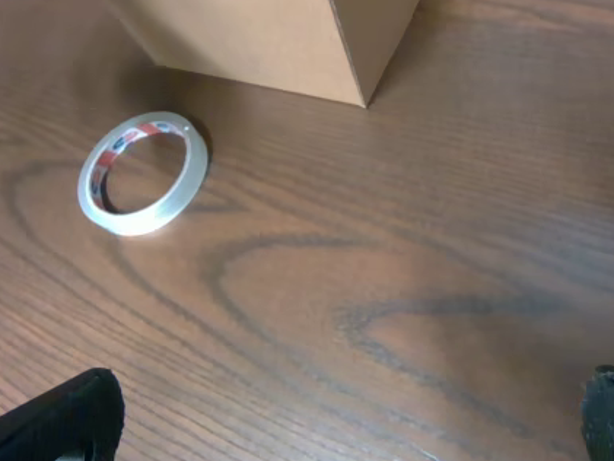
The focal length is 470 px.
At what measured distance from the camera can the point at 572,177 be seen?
25.0cm

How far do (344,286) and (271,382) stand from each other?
0.065m

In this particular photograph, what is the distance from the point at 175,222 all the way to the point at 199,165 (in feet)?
0.138

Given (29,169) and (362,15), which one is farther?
(29,169)

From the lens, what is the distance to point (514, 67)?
0.956ft

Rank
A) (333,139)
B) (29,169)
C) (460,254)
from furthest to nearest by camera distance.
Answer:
(29,169)
(333,139)
(460,254)

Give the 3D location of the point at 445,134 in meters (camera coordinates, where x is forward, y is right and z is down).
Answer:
(0.286, 0.086, -0.059)

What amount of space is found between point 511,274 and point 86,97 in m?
0.361

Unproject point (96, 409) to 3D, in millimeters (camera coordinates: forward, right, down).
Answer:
(91, -39, 33)

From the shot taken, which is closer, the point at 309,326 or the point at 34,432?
the point at 34,432

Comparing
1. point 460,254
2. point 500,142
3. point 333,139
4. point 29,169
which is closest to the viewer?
point 460,254

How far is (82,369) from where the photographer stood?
297mm

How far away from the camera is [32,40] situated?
47.3 centimetres

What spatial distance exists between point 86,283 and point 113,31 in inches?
9.64

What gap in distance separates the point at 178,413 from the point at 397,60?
262 millimetres

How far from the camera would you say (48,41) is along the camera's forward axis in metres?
0.463

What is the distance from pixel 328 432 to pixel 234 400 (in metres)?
0.056

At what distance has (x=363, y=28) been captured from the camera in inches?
10.92

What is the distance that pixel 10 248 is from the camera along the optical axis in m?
0.360

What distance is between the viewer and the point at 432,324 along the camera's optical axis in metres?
0.241

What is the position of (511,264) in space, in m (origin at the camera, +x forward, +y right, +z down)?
(0.241, 0.108, 0.018)

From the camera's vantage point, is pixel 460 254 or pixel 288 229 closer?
pixel 460 254

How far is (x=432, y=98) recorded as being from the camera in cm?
30.1
